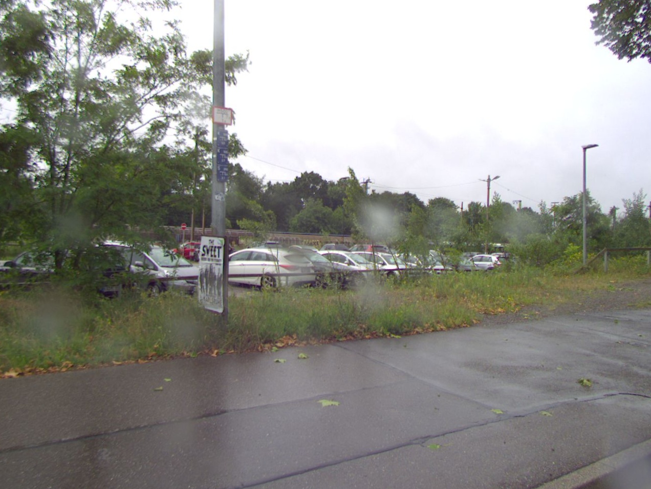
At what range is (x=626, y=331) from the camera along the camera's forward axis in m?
7.69

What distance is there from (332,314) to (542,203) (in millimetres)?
25541

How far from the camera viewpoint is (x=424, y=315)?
7.55 meters

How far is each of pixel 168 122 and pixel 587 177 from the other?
613 inches

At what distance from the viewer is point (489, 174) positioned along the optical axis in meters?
46.9

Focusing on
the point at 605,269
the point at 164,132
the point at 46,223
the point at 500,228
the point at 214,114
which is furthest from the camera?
the point at 500,228

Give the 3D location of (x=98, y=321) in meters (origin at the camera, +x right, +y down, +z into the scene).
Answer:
(-2.81, 0.91, 6.20)

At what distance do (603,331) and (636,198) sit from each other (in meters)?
28.0

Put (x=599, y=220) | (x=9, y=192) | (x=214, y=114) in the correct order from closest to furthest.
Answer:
(x=214, y=114) → (x=9, y=192) → (x=599, y=220)

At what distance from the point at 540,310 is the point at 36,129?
9226mm

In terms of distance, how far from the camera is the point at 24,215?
8867 millimetres

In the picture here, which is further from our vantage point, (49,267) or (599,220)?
(599,220)

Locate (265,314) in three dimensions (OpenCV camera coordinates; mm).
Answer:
(-855, 962, 7242)

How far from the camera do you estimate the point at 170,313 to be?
5951 millimetres

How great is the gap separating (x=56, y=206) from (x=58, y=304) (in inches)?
69.1

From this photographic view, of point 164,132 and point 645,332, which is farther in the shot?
point 164,132

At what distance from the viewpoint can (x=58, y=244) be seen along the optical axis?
25.8 feet

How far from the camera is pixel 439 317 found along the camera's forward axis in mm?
7780

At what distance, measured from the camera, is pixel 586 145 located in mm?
18915

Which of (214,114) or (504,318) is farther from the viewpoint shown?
(504,318)

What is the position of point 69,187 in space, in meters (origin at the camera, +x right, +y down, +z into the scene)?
(-3.54, -0.75, 6.89)

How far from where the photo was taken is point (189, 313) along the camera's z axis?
5868mm

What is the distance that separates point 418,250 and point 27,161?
652 inches
